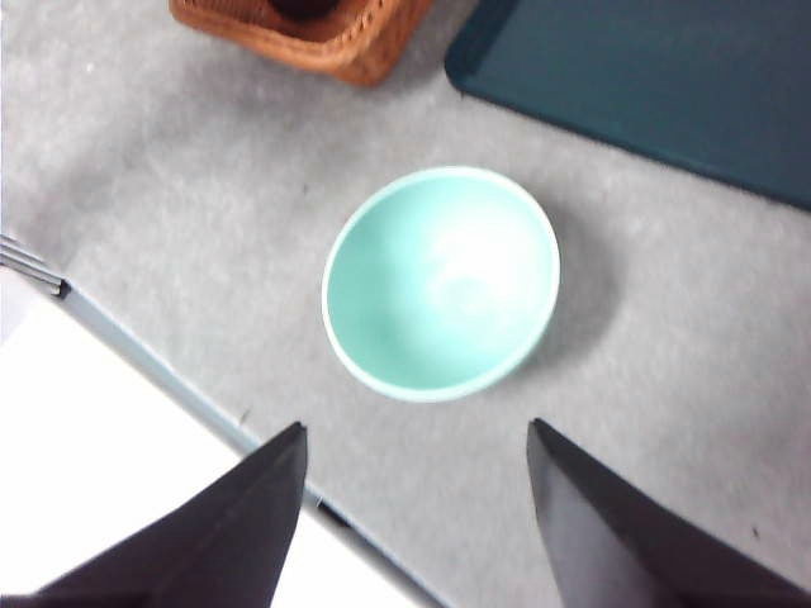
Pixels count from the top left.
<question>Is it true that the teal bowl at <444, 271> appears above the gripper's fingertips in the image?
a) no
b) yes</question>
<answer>b) yes</answer>
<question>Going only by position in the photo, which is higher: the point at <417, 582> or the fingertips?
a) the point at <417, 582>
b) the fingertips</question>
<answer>b) the fingertips</answer>
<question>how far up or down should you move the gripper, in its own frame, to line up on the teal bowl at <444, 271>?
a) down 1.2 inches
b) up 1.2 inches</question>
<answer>a) down 1.2 inches</answer>
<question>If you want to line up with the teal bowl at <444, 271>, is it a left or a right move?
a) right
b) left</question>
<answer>a) right</answer>
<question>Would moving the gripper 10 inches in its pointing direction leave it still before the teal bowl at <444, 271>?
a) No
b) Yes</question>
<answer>a) No</answer>
